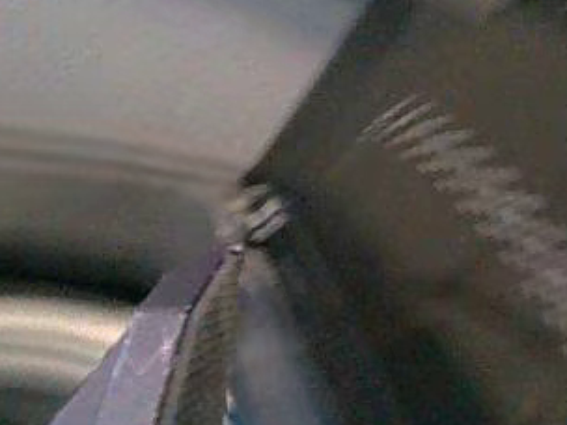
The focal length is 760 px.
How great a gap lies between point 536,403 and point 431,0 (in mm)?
241

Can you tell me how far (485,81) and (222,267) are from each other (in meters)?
0.343

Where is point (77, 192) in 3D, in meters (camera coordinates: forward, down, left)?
(0.528, -0.014, 0.138)

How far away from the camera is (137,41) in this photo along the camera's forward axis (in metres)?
0.678

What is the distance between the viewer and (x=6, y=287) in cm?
52.8

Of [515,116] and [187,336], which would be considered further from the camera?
[515,116]

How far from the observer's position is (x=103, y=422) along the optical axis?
0.257 ft

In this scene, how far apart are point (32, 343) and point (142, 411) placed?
1.604 feet

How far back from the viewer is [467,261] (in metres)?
0.407

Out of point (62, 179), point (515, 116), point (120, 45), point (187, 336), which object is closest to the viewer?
point (187, 336)

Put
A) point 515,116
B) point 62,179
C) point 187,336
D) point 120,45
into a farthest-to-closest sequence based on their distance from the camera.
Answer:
point 120,45 → point 62,179 → point 515,116 → point 187,336

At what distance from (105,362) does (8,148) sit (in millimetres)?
463

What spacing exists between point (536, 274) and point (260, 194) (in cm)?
24.0

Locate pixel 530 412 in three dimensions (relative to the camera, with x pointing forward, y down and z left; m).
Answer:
(0.354, 0.095, -0.118)

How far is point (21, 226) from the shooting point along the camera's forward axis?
0.521 meters

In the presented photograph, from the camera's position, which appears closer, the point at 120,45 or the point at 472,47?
the point at 472,47

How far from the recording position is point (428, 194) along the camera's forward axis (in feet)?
1.437

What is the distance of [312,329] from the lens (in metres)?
0.474

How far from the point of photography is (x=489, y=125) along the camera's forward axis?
1.343 ft

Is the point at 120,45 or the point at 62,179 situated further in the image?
the point at 120,45

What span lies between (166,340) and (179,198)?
0.462 m

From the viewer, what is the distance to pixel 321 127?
52.6 centimetres

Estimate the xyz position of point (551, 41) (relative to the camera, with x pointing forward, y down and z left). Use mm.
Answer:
(383, -90, -141)
